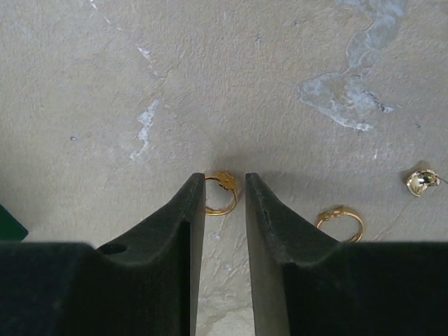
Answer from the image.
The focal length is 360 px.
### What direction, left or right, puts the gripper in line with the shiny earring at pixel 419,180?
right

